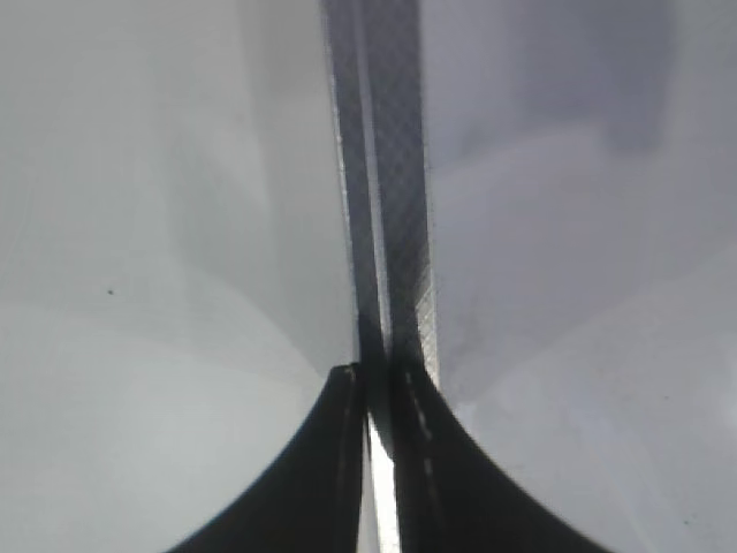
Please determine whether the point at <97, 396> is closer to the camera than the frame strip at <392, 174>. No
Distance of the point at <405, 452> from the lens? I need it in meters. 0.089 m
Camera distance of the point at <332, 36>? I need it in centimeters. 9.4 cm
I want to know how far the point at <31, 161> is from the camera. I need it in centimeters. 11.1 cm
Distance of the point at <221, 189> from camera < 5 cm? No
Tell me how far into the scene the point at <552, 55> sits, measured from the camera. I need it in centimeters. 10.0 cm
